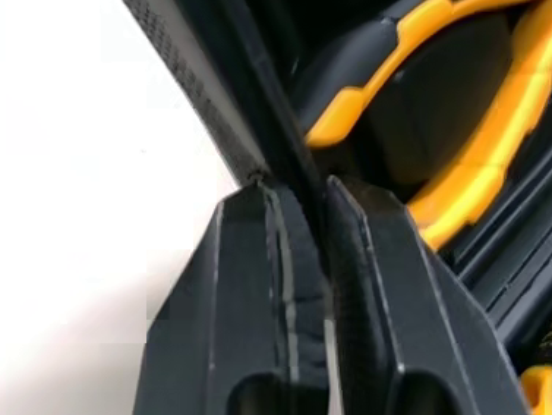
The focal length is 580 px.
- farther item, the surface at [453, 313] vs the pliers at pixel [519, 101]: The pliers at pixel [519, 101]
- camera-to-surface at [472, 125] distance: 112 millimetres
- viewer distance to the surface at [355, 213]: 75 millimetres
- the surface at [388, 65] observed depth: 98 millimetres
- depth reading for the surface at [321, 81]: 94 millimetres
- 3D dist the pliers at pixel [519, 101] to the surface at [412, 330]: 71 millimetres
